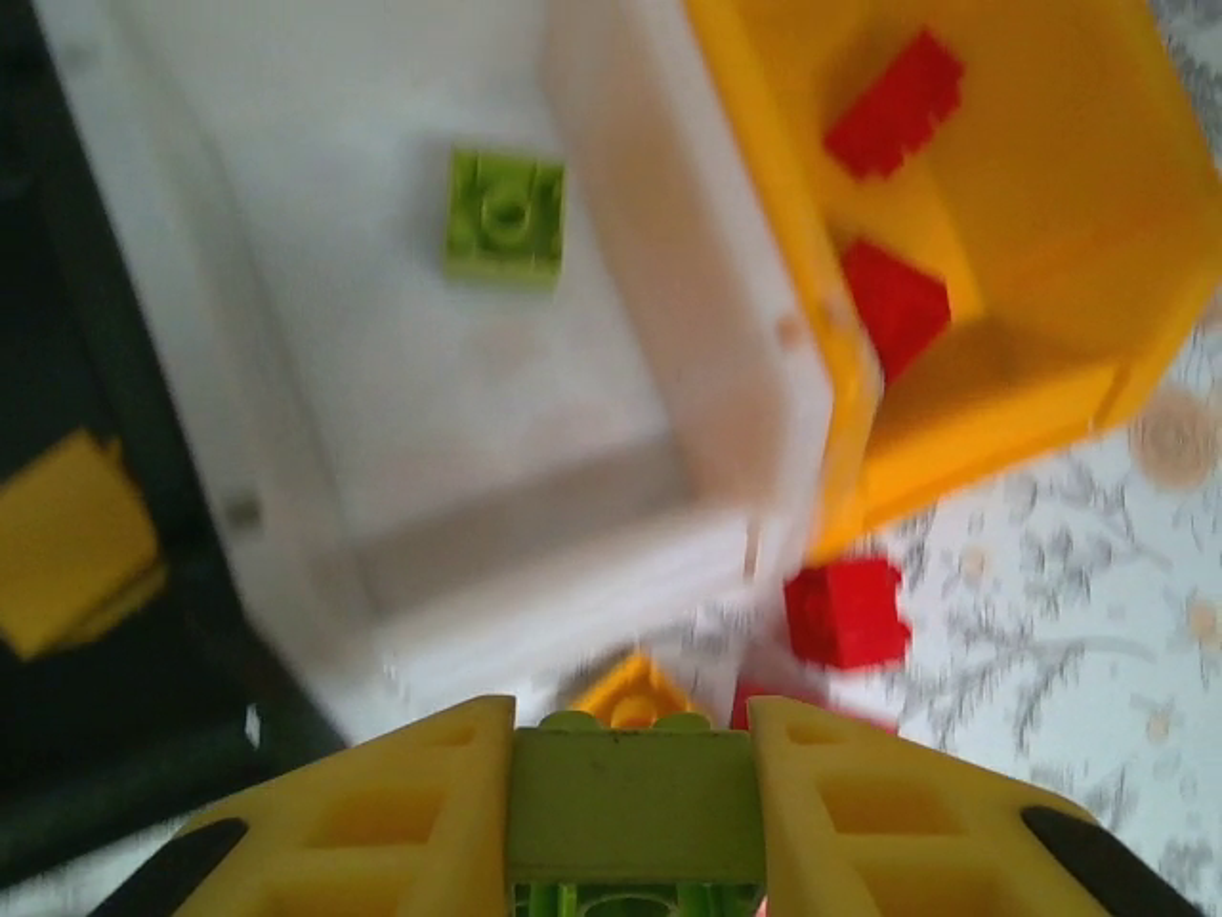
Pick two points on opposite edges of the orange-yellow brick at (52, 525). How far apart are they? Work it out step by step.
Physical span ≈ 4.4 cm
Edge pixels: (27, 465), (100, 635)
Apparent span = sqrt((100 - 27)^2 + (635 - 465)^2) = 185 px
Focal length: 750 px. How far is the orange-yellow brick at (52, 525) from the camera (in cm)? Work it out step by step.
Distance from the camera = focal length * physical span / apparent span = 750 * 4.4 / 185 = 17.8 cm
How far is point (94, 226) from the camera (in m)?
0.131
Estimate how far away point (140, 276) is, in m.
0.132
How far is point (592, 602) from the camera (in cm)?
17.8
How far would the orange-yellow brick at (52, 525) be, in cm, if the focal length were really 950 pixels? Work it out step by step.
Distance from the camera = focal length * physical span / apparent span = 950 * 4.4 / 185 = 22.6 cm
